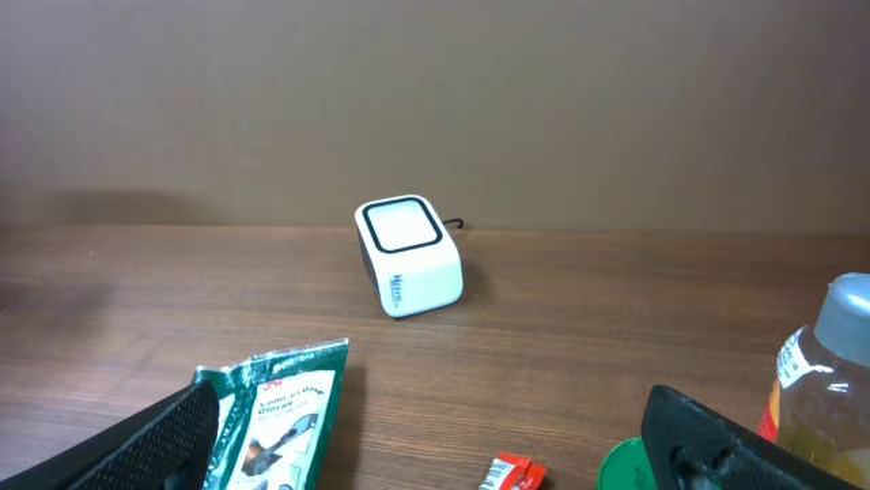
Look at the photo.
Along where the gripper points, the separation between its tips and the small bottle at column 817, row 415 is 6.6 cm.
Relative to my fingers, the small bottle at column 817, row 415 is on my right.
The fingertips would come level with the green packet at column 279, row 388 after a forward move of 18.7 cm.
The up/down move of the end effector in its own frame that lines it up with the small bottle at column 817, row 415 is 7.0 cm down.
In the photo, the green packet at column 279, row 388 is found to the left of the gripper.
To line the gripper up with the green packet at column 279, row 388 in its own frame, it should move 11.7 cm to the left and 16.9 cm down.
